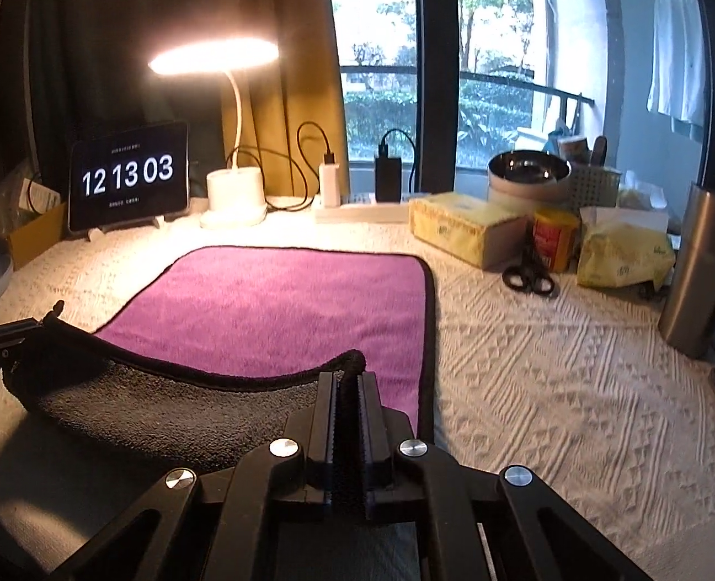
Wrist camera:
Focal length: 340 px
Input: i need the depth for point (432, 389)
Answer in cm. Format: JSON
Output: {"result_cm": 21.3}
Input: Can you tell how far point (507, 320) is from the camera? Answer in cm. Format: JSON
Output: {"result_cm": 28.0}
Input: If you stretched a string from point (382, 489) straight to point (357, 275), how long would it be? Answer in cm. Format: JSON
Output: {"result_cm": 28.5}
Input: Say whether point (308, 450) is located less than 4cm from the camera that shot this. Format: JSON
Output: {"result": false}
